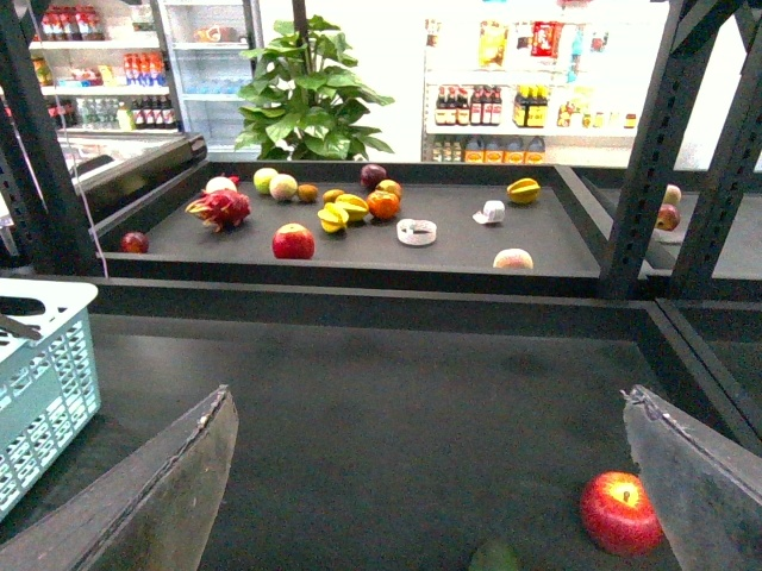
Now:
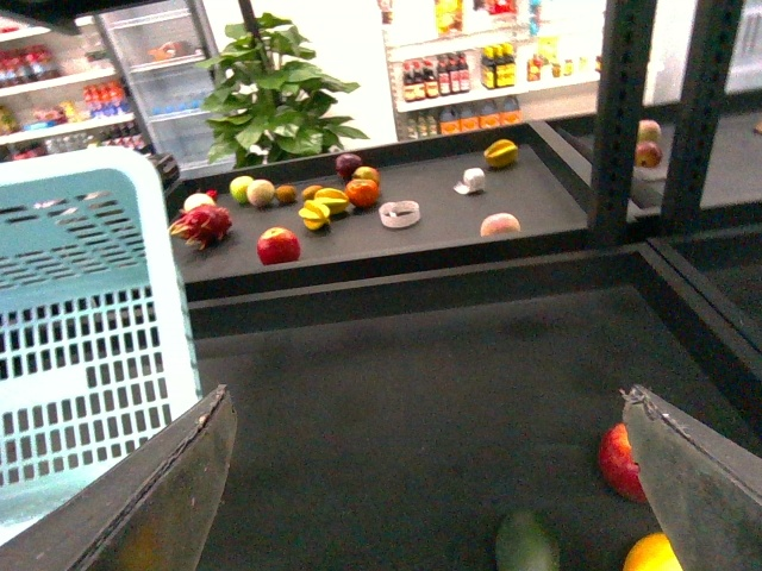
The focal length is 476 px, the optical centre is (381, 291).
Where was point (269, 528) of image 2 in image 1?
[245, 518]
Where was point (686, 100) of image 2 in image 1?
[715, 172]
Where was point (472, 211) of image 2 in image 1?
[487, 241]
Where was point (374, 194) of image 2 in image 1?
[394, 208]
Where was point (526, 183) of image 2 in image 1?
[544, 224]
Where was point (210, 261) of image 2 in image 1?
[223, 244]
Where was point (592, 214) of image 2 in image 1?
[606, 266]
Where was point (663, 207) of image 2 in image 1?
[675, 270]
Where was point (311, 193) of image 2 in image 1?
[332, 196]
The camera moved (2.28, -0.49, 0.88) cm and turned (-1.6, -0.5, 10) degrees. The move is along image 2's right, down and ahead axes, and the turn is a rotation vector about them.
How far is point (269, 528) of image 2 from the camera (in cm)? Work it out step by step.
Match in image 1: (245, 518)
Lens distortion: small
Corrected for the turn = (245, 518) rotated by (1.6, 0.5, -10) degrees = (291, 521)
Disparity in x = 291 - 269 = 22 px
Pixels from centre = 291 - 381 = -90 px
Depth = (focal length * move right - pixels from centre * move ahead) / disparity = (476 * 2.28 - (-90) * 0.88) / 22 = (1085.28 - (-79.2)) / 22 = 1164.48 / 22 = 52.9 cm
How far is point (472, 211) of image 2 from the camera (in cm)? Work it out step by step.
Match in image 1: (487, 241)
Lens distortion: small
Corrected for the turn = (487, 241) rotated by (1.6, 0.5, -10) degrees = (480, 209)
Disparity in x = 480 - 472 = 8 px, too small to triangulate
Depth: about 111.5 cm
